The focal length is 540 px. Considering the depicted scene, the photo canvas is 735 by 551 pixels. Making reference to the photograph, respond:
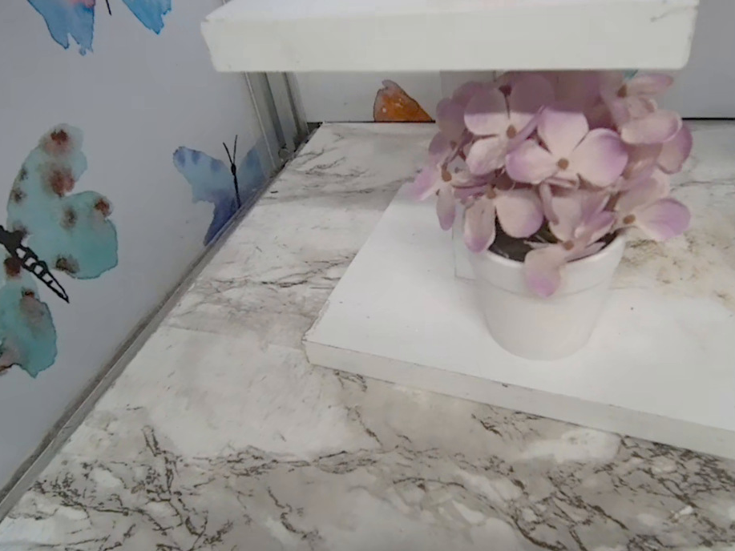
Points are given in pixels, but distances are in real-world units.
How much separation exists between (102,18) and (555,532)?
39.6 centimetres

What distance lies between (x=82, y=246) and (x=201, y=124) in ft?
0.474

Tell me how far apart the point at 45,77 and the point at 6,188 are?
0.068 metres

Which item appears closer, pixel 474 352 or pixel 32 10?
pixel 474 352

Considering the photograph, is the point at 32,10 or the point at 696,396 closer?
the point at 696,396

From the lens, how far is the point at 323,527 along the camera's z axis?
0.222m

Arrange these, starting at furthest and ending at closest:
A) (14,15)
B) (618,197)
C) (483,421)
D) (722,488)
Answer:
(14,15)
(483,421)
(722,488)
(618,197)

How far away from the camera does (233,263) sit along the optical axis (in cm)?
37.1

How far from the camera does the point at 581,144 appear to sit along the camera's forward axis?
0.573 feet

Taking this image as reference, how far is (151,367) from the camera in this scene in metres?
0.313

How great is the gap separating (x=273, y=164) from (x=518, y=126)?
40.9cm

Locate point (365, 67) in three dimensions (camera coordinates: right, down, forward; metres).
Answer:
(0.000, -0.060, 0.170)

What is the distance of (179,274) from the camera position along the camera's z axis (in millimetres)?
466

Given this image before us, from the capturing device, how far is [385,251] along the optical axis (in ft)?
1.064

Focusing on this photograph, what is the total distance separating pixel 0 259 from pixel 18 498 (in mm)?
132

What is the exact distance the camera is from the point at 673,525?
7.62 inches

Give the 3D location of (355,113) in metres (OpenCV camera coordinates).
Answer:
(-0.008, -0.145, 0.524)

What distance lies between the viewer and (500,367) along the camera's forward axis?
244 millimetres

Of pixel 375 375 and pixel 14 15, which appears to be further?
pixel 14 15

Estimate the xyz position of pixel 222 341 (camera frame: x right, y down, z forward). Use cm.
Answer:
(-8.2, 3.6, 31.8)

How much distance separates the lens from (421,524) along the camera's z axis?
21.4 centimetres

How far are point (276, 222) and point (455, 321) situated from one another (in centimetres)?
17.9

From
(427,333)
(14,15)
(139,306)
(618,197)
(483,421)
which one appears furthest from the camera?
(139,306)
